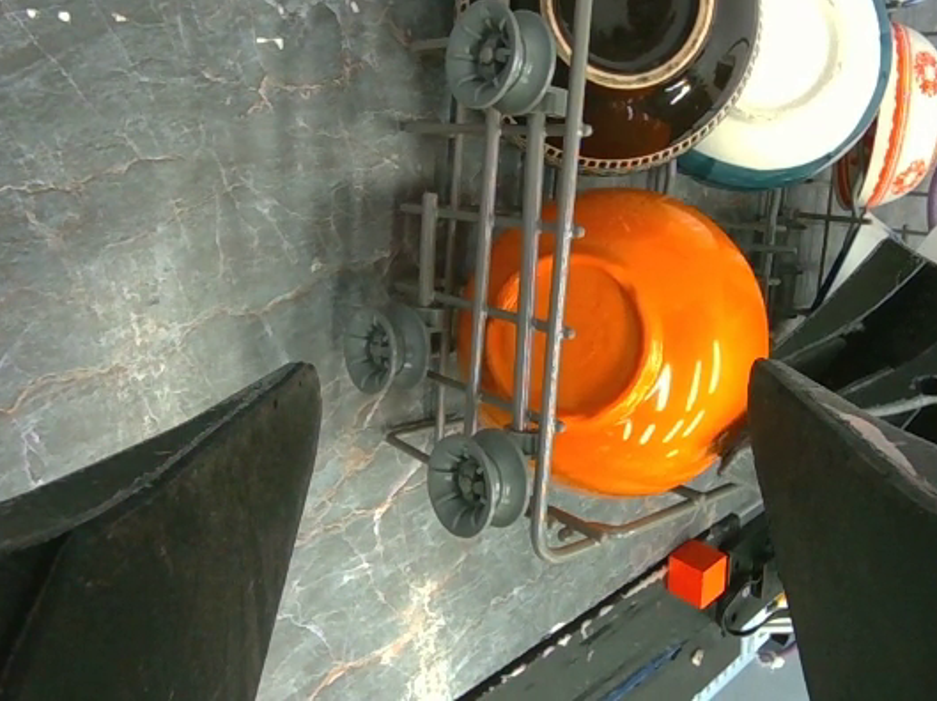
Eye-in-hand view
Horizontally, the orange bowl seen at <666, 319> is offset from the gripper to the right.
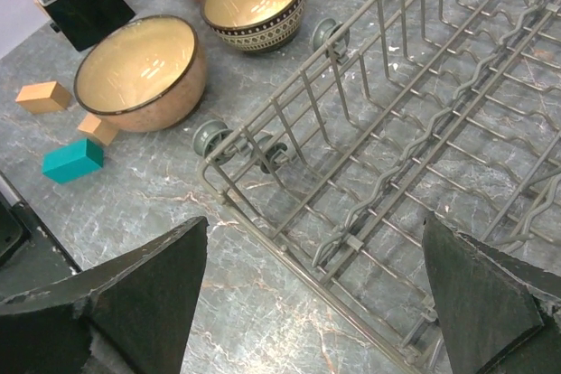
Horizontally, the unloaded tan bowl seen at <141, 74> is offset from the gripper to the left.
